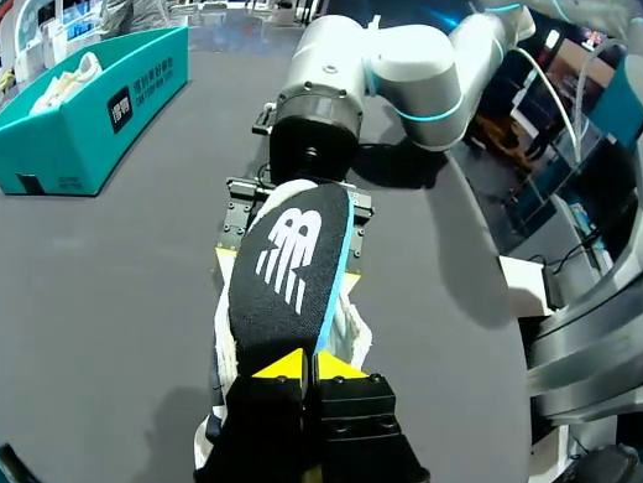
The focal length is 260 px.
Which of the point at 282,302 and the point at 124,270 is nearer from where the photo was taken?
the point at 282,302

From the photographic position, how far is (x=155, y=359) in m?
0.180

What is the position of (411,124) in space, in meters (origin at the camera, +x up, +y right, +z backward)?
(0.155, 0.117, -0.306)

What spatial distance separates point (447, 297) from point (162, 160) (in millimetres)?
423

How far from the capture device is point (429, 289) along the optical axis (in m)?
0.294

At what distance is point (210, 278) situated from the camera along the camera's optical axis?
23.9 cm

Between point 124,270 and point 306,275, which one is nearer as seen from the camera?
point 306,275

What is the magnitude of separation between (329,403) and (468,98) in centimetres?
37.9

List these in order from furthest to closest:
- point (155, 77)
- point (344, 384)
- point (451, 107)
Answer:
point (155, 77) > point (451, 107) > point (344, 384)

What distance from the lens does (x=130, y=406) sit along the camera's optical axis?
0.147 metres

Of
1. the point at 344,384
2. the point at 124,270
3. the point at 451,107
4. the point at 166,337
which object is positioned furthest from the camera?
the point at 451,107

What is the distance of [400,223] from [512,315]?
0.742ft

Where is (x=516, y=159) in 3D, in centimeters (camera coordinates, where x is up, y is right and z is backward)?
(104.0, 237.0, -243.5)

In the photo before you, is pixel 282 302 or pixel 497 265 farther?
pixel 497 265

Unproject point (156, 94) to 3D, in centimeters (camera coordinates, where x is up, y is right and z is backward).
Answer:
(26.3, -28.8, -34.0)

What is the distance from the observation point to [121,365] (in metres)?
0.165

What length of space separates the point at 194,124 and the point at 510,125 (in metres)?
3.636

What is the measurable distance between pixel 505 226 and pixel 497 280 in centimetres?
185.0

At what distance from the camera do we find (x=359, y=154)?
41.2 centimetres

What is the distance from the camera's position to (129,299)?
0.202m

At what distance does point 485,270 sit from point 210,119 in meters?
0.503

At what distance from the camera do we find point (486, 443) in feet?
0.620

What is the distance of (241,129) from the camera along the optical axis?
38.3cm
